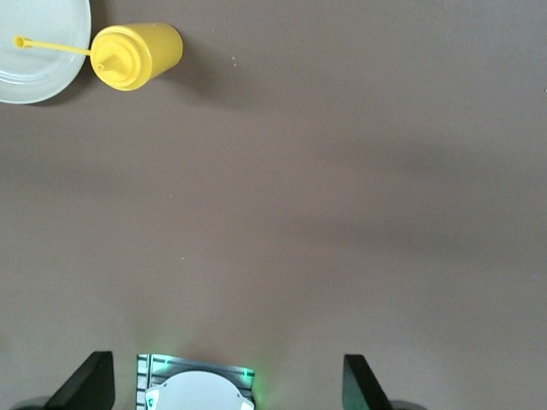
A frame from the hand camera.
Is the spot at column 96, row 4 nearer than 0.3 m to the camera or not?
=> No.
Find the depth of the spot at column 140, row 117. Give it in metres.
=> About 0.460 m.
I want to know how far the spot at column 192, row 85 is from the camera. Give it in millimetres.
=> About 444 mm.
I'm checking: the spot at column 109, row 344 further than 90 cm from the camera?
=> No.
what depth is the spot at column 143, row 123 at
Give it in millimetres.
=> About 462 mm.
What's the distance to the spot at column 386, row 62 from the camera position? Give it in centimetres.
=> About 43.7 cm.
